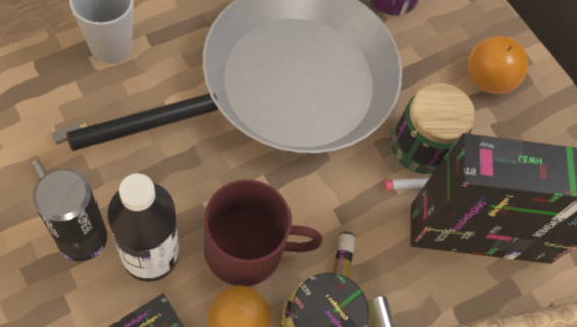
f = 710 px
The 3D distance between the battery @ (344, 254) and the cup @ (105, 7) comes to 16.0 inches.
The direct distance between point (475, 279) and point (133, 45) works out to 19.6 inches.
The actual distance between point (180, 8) and point (323, 296) is close to 17.3 inches.
The distance between the lens and the battery @ (344, 254) is 30.7 inches.
By my estimate, point (495, 76) is 33.9 inches from the camera.
Of point (323, 296) and the cup @ (105, 7), the one in front from the camera's view is point (323, 296).
